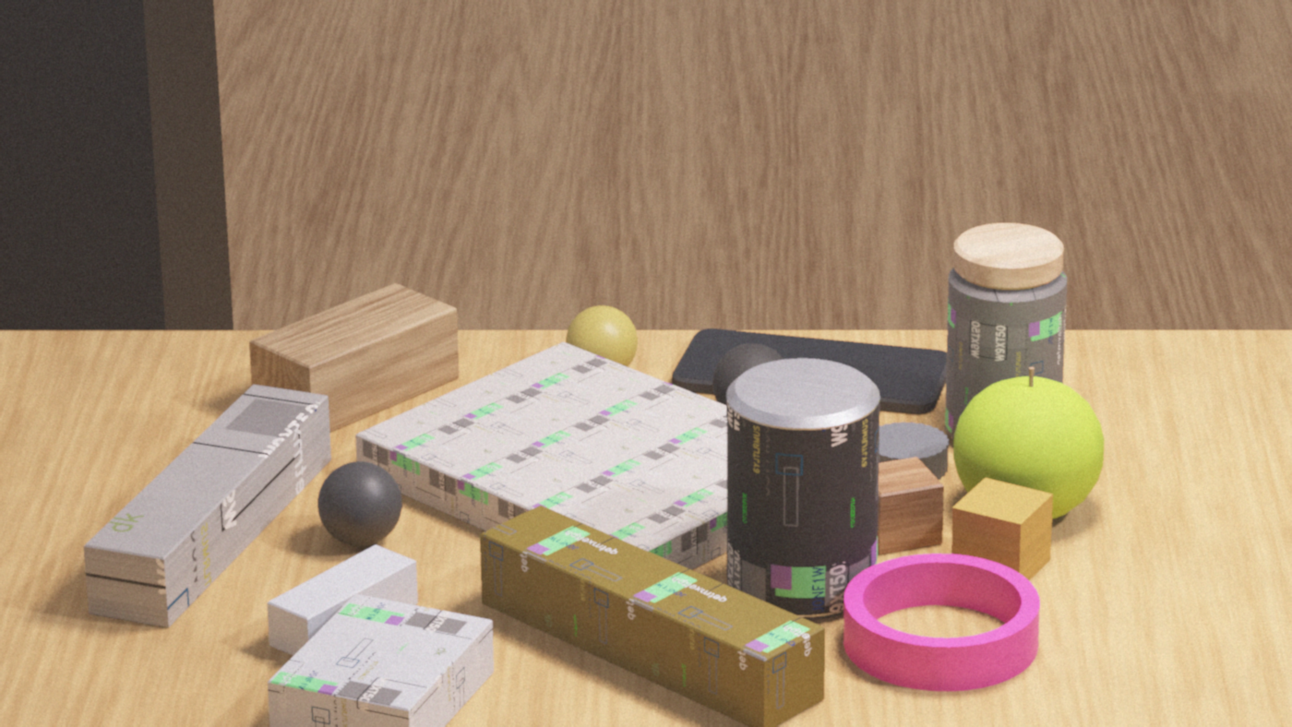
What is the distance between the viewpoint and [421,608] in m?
1.853

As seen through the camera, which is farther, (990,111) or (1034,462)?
(990,111)

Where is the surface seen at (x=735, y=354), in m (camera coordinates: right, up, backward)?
(0.048, 0.005, -2.082)

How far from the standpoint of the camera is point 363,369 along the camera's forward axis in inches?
82.51

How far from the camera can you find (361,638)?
1.826m

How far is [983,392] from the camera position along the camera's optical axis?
6.499ft

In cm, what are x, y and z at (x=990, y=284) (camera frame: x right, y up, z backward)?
(17.8, 4.1, -201.4)

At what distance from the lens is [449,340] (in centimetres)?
213.8

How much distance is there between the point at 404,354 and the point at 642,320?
5.876 ft

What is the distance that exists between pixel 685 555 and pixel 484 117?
2508 millimetres

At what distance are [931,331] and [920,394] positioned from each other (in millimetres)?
101

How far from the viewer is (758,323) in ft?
12.770

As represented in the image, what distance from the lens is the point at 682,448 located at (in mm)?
2016

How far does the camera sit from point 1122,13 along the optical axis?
4699 millimetres

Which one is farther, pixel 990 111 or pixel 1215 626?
pixel 990 111

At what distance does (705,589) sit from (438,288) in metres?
2.155

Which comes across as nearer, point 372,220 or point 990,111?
point 372,220
